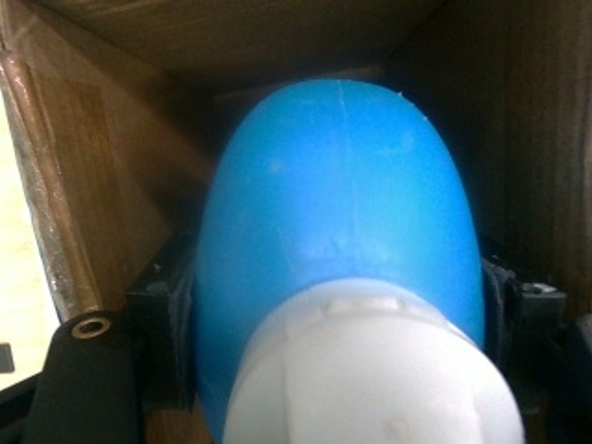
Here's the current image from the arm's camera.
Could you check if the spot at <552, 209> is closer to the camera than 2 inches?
No
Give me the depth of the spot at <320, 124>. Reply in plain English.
Close to 3.0 inches.
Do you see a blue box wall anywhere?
No
